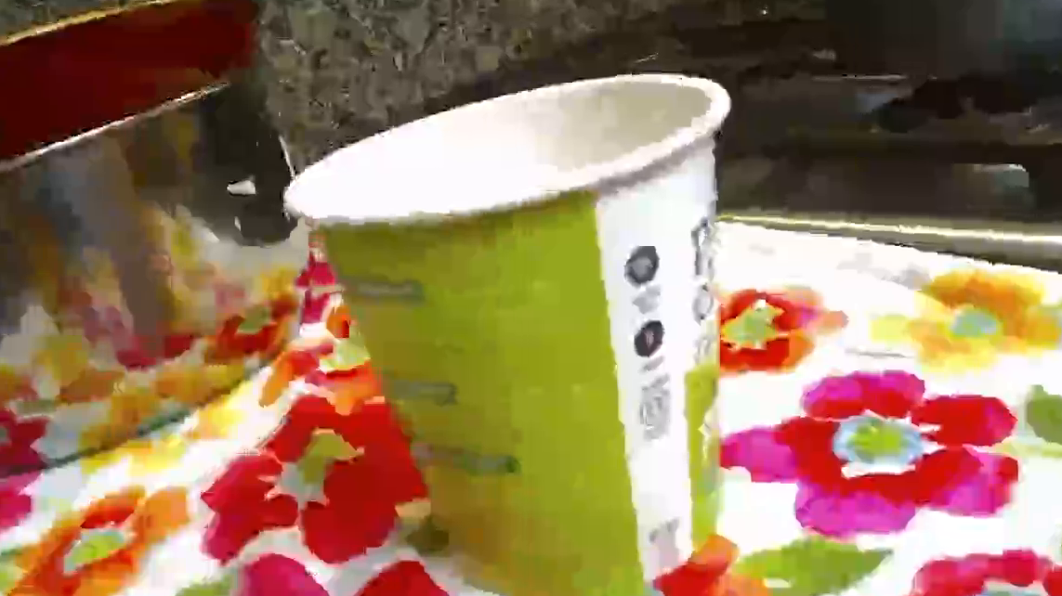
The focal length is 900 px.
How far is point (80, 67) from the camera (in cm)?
25.3
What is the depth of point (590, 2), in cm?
82.3
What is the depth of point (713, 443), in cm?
19.3
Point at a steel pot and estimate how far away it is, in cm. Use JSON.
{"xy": [39, 308], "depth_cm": 27.6}
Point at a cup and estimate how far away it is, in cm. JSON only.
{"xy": [518, 244], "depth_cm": 14.7}
